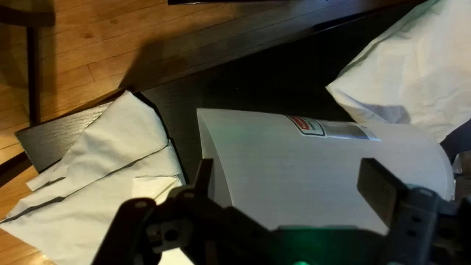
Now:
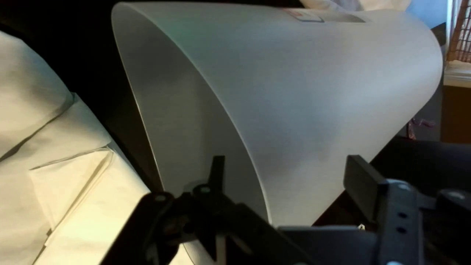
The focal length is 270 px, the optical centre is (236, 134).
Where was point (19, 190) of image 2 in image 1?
[126, 186]
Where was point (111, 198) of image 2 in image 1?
hidden
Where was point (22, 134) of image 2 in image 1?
[137, 157]
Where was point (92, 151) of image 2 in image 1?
[168, 176]
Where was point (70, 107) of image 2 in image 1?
[164, 148]
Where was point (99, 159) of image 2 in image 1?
[170, 181]
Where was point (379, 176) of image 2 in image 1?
on the gripper
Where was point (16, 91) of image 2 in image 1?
[142, 134]
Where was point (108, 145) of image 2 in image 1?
[177, 175]
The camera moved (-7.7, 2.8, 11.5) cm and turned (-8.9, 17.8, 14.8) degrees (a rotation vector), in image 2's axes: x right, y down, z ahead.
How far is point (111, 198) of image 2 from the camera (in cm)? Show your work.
In image 1: hidden, so can't triangulate
Depth by eye ~ 25.1 cm
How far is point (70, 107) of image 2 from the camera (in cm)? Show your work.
In image 1: (164, 148)
Lens distortion: small
Without the rotation = (164, 148) rotated by (8.9, -17.8, -14.8) degrees = (65, 138)
Disparity in y = 138 - 107 = 31 px
Pixels from centre = 138 - 134 = 4 px
Depth = (focal length * move down - pixels from centre * move ahead) / disparity = (270 * 2.8 - 4 * 11.5) / 31 = (756 - 46) / 31 = 710 / 31 = 22.9 cm
